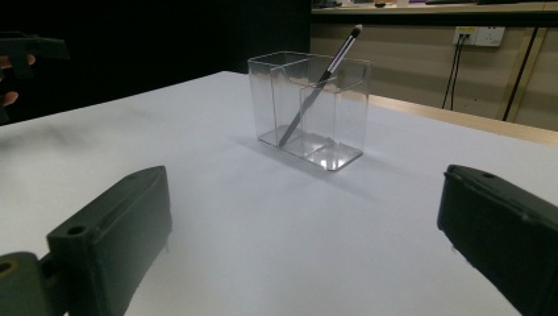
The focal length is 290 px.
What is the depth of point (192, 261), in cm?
20.9
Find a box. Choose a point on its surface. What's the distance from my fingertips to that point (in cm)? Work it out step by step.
Where the fingertips would meet: pixel (301, 174), depth ~ 11.2 cm
Box: pixel (324, 136), depth ~ 27.9 cm
Forward = object depth - fingertip depth = 27.9 - 11.2 = 16.7 cm
Right of the fingertips ~ 3.6 cm
Down from the fingertips ~ -2.7 cm
Distance = sqrt(forward**2 + right**2 + down**2) = sqrt(16.7**2 + 3.6**2 + (-2.7)**2) = 17.3 cm
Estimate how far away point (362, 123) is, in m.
0.29
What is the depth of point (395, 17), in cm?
107.5
